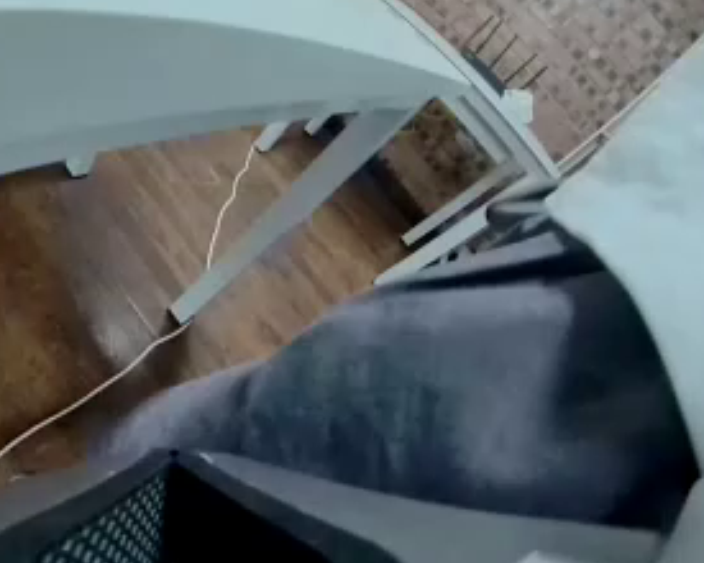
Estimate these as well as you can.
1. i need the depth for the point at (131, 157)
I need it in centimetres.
That's 86.4 centimetres.
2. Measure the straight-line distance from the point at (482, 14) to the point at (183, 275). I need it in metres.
My estimate is 1.841 metres.
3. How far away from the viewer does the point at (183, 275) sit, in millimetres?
831 millimetres or so.
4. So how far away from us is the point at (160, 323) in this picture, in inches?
Approximately 28.8 inches.
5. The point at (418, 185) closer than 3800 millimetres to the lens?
Yes
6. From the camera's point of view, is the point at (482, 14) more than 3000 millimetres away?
No
